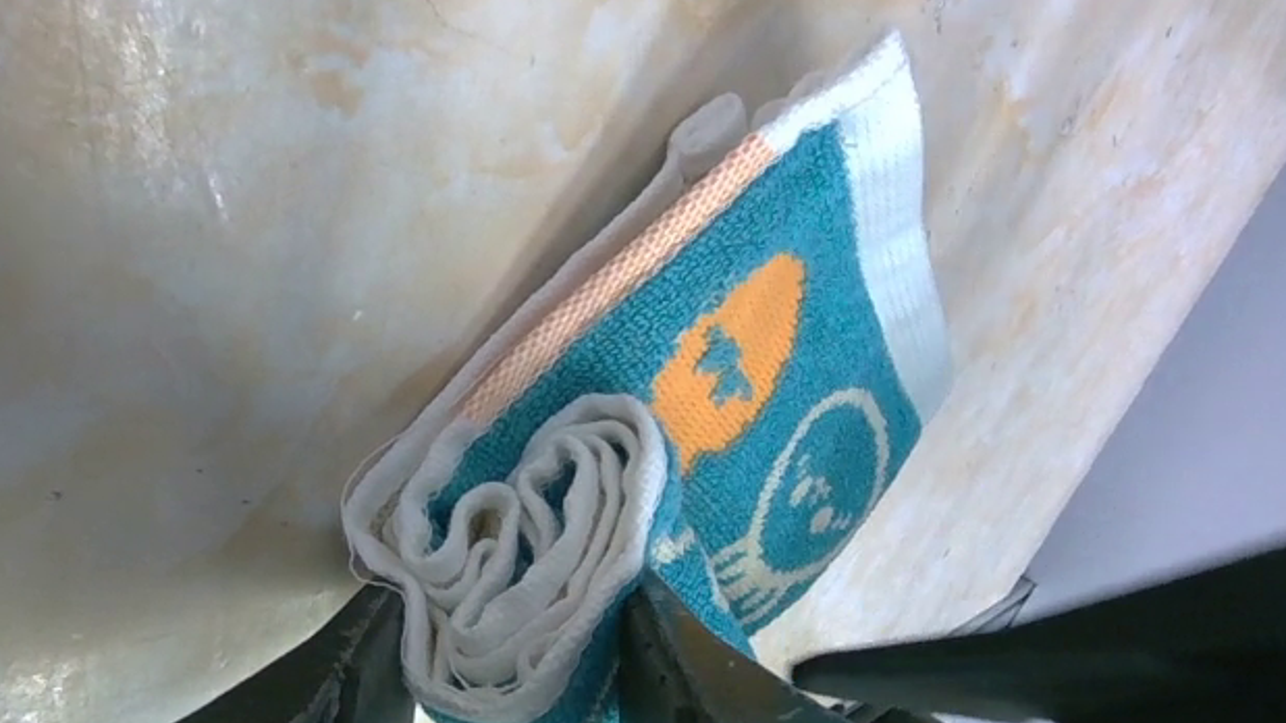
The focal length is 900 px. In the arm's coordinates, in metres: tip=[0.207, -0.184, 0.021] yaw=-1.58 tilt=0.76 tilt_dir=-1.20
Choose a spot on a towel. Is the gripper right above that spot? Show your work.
Towel: pixel (574, 466)
Spot straight below the gripper: (452, 536)
Offset right in the picture ≈ 0.010 m
Offset up in the picture ≈ 0.022 m
Picture right, in the arm's axes = (cos(yaw), sin(yaw)) = (cos(-1.58), sin(-1.58)) = (-0.009, -1.000)
Picture up, in the arm's axes = (-sin(yaw), cos(yaw)) = (1.000, -0.009)
Move = offset right × picture right + offset up × picture up = 0.010 × (-0.009, -1.000) + 0.022 × (1.000, -0.009) = (0.022, -0.010) m
Goal = tip + move = (0.207, -0.184) + (0.022, -0.010) = (0.229, -0.194) m
Length of the move = √(0.022² + (-0.010)²) = 0.024 m
Lined up (within 0.02 m)? 0.024 ≥ 0.02, so no
